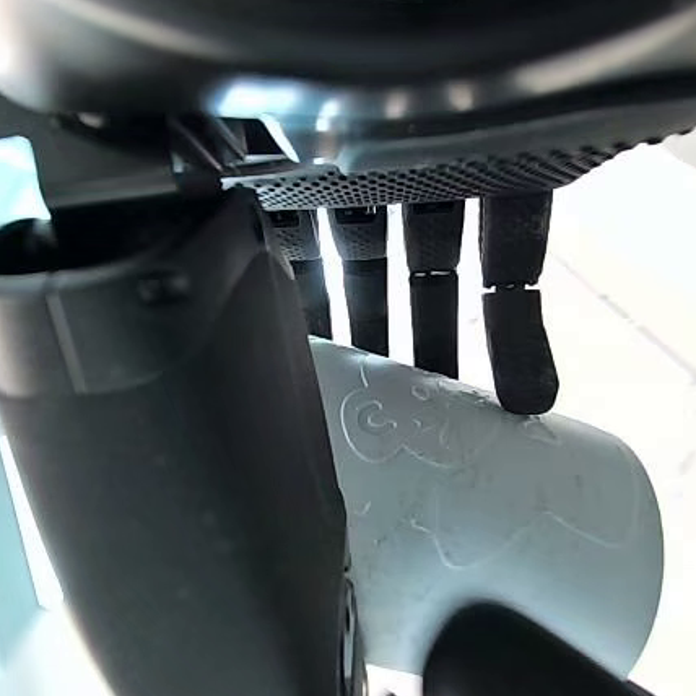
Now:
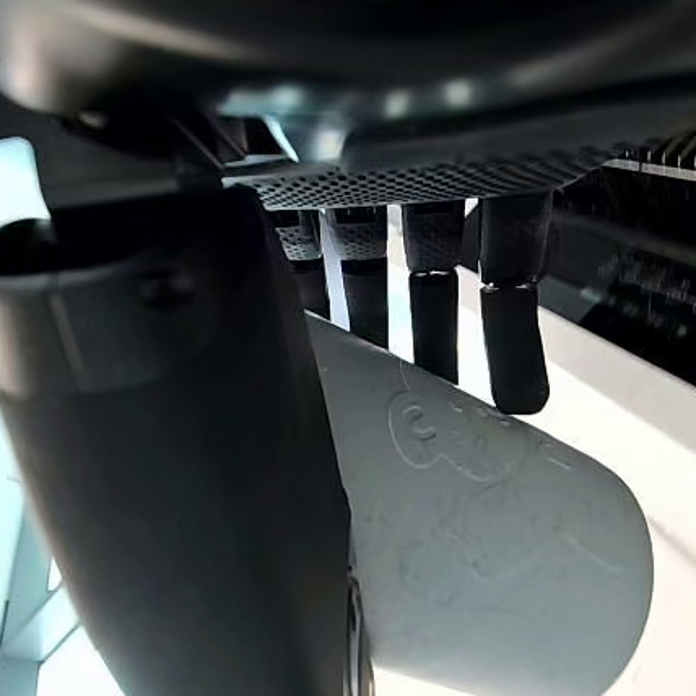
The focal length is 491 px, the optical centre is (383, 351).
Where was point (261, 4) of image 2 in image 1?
on the gripper
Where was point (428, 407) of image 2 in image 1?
moved
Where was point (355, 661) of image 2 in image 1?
on the gripper
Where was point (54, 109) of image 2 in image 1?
on the gripper
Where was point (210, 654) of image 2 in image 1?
on the gripper
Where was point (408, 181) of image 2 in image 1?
on the gripper
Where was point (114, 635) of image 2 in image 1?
on the gripper
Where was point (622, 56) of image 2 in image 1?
on the gripper
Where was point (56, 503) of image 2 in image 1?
on the gripper
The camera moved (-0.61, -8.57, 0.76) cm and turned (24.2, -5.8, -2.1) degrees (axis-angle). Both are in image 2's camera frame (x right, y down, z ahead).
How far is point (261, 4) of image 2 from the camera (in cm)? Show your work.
Match in image 1: it moves with the camera, so can't triangulate
Depth by eye ≈ 4.2 cm
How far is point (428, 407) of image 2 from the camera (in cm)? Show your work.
Match in image 1: it moved, so can't triangulate
Depth by eye ≈ 10.4 cm
